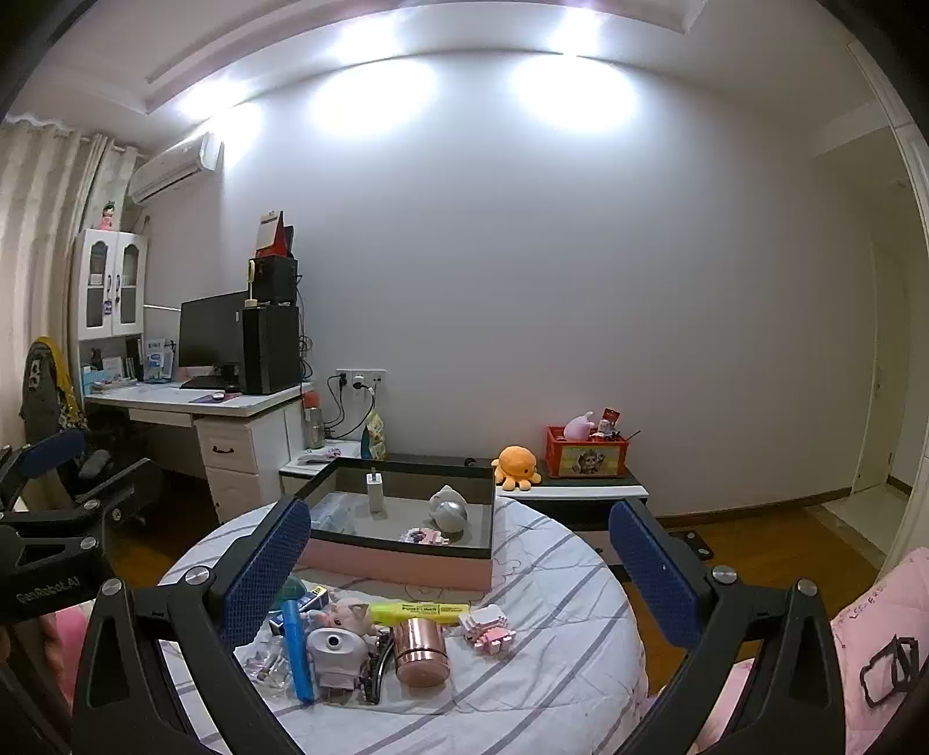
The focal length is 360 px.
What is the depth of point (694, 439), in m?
1.470
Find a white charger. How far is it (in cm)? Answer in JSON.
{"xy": [375, 491], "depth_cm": 51.0}
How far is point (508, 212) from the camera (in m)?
1.378
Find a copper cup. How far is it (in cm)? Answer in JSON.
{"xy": [421, 651], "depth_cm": 22.9}
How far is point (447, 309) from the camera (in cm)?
148.0
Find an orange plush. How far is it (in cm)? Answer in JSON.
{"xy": [517, 462], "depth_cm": 127.8}
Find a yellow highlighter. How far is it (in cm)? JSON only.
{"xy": [420, 610], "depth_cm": 30.6}
